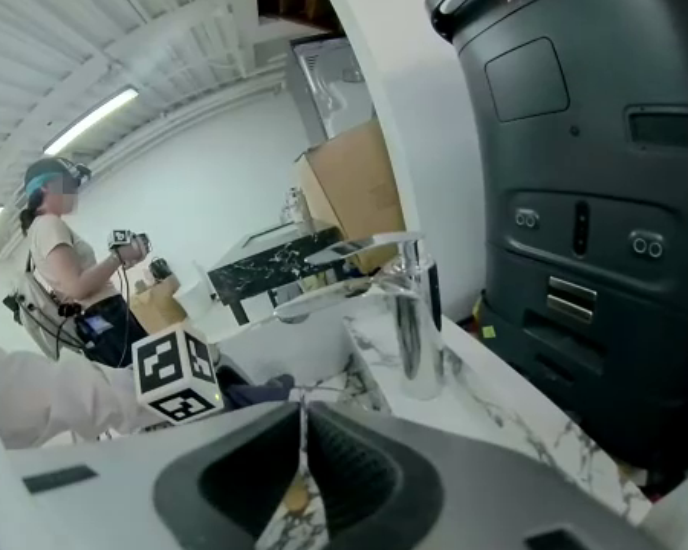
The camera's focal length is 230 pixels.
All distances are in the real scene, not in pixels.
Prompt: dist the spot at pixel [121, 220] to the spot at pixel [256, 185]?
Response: ~216.2 cm.

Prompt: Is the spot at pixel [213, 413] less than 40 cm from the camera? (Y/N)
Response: Y.

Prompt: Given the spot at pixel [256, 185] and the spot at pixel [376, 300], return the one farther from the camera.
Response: The spot at pixel [256, 185].

